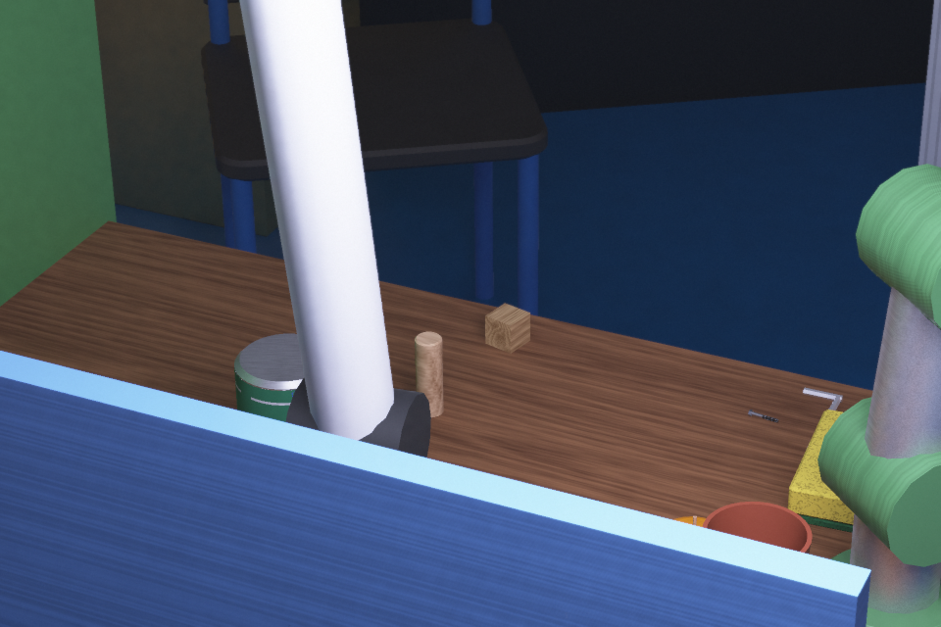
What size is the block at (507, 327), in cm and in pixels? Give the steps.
Physical size ≈ 3.9 cm
Opposite edges: (507, 305), (507, 352)
Size in pixels = 352 - 305 = 47 px
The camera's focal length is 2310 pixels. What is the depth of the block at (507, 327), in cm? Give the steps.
Distance from the camera = focal length × physical size / size in pixels = 2310 × 3.9 / 47 = 191.7 cm
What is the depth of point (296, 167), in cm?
123.9
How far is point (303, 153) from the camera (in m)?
1.231
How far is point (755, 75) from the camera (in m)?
4.190
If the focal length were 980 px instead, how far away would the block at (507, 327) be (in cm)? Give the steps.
Distance from the camera = focal length × physical size / size in pixels = 980 × 3.9 / 47 = 81.3 cm
